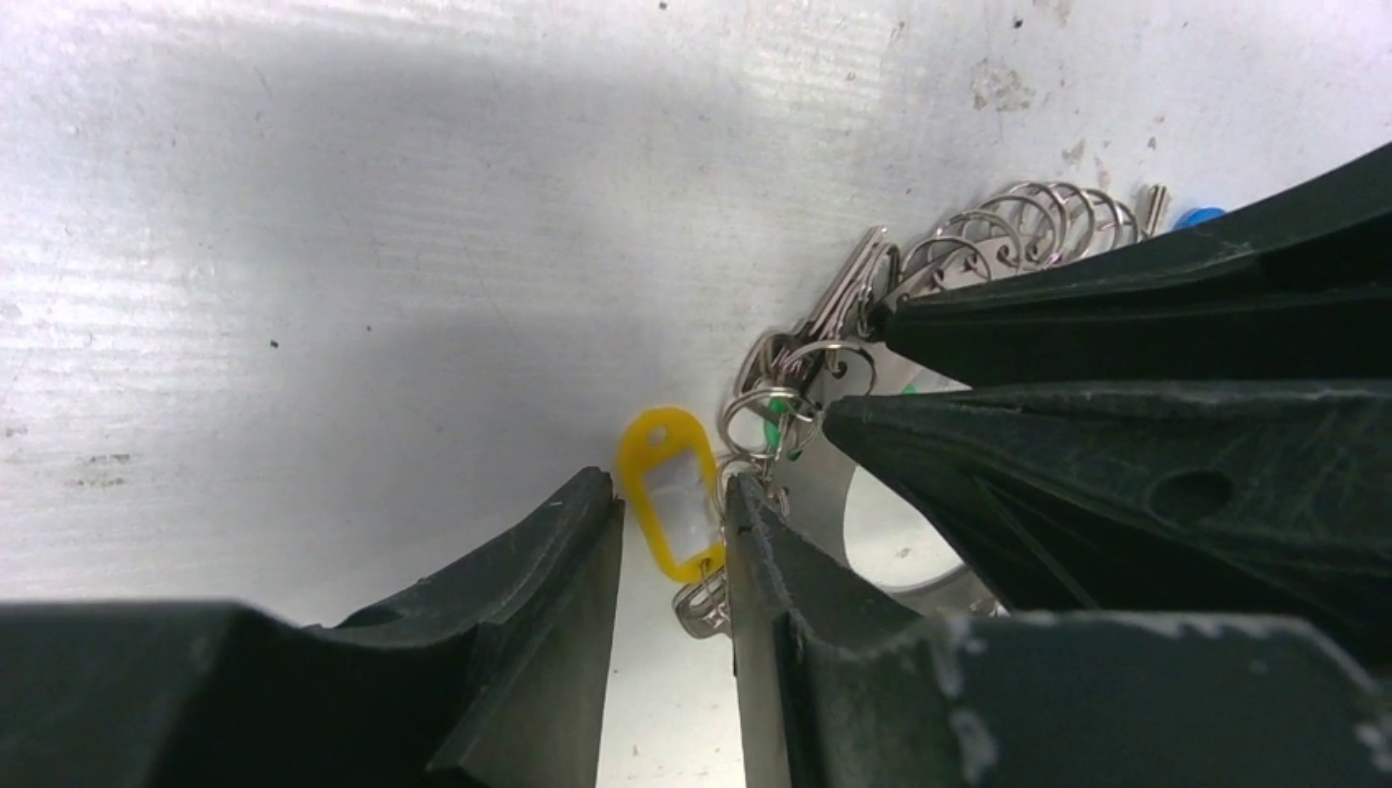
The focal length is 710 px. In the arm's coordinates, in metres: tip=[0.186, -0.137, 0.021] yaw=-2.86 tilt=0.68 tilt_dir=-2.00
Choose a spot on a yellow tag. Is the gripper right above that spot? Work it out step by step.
Yellow tag: at (663, 434)
Spot straight below the gripper: (640, 456)
Error right in the image: about 0.006 m
Error up in the image: about 0.005 m
Image right, in the arm's axes = (cos(yaw), sin(yaw)) = (cos(-2.86), sin(-2.86)) = (-0.961, -0.278)
Image up, in the arm's axes = (-sin(yaw), cos(yaw)) = (0.278, -0.961)
Move = error right * image right + error up * image up = 0.006 * (-0.961, -0.278) + 0.005 * (0.278, -0.961) = (-0.004, -0.006) m
New position = tip + move = (0.186, -0.137) + (-0.004, -0.006) = (0.182, -0.143) m
Length of the move = sqrt((-0.004)^2 + (-0.006)^2) = 0.007 m
Lined up (within 0.02 m)? 0.007 < 0.02, so yes
